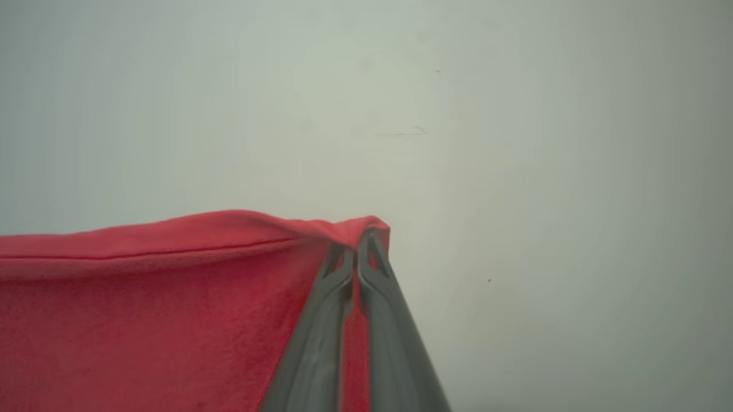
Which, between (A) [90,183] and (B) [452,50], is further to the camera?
(A) [90,183]

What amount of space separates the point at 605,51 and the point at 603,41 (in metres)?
0.021

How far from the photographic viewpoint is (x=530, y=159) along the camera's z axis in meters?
0.555

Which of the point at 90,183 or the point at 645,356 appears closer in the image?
the point at 645,356

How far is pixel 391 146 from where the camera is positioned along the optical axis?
57.8cm

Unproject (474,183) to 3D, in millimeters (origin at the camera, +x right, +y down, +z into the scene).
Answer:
(219, -84, 568)

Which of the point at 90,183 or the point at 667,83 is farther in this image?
the point at 90,183

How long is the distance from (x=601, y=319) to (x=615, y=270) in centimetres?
10.3

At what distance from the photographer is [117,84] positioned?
0.606m

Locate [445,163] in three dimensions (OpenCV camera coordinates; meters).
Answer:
(0.162, -0.127, 0.572)

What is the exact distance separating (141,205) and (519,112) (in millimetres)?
840

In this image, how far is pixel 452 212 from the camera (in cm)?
56.9

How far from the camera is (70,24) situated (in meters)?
0.596

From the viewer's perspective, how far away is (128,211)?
0.625 m

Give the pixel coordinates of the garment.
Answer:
[171,309]

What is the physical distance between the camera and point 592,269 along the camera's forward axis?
1.790ft

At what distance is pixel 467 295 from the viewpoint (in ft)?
1.868

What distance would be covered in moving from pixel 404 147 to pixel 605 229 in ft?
1.433
